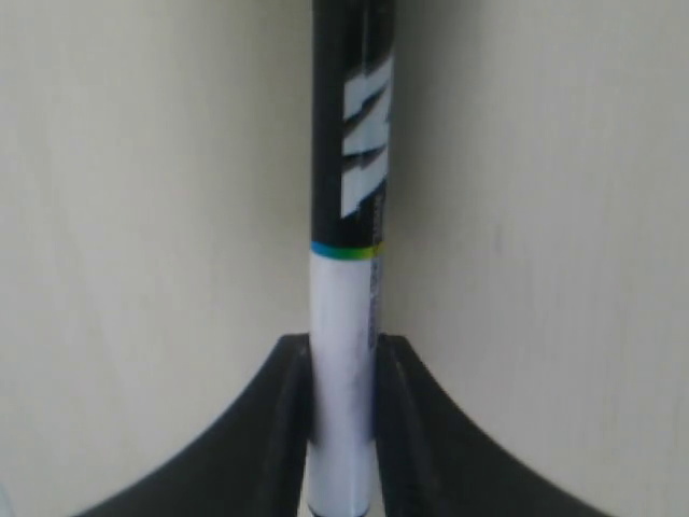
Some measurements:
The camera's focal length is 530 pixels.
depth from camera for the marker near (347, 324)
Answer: 9.9 cm
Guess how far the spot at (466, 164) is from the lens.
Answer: 10.7 cm
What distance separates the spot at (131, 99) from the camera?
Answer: 13.7 cm
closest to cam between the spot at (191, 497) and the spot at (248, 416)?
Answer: The spot at (191, 497)
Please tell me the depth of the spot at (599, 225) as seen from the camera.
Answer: 10.1 cm
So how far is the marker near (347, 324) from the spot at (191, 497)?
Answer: 4.4 cm
